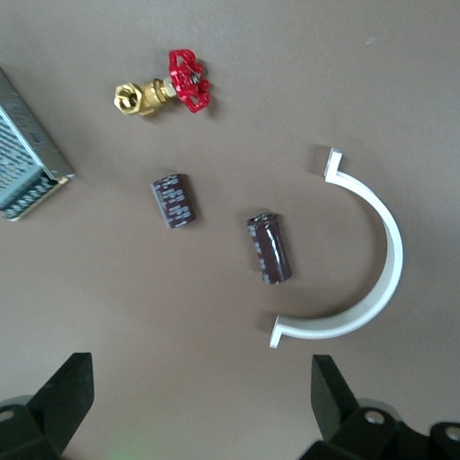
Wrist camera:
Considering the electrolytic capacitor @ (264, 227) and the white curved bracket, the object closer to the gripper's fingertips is the electrolytic capacitor.
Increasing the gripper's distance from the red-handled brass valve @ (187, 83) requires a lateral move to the right.
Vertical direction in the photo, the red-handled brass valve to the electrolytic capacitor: down.
